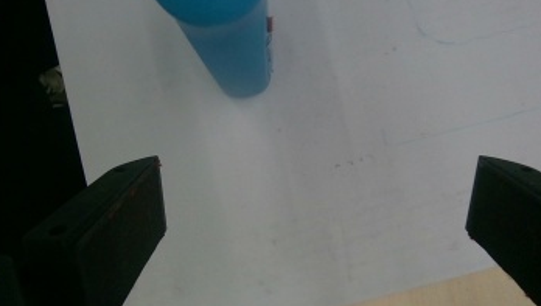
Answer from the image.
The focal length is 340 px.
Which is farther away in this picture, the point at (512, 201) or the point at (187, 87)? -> the point at (187, 87)
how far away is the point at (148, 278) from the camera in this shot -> 282 mm
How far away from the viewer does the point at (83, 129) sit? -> 286 mm
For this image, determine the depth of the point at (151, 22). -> 287 mm
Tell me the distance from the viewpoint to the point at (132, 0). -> 287 mm
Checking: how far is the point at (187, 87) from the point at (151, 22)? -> 63 mm
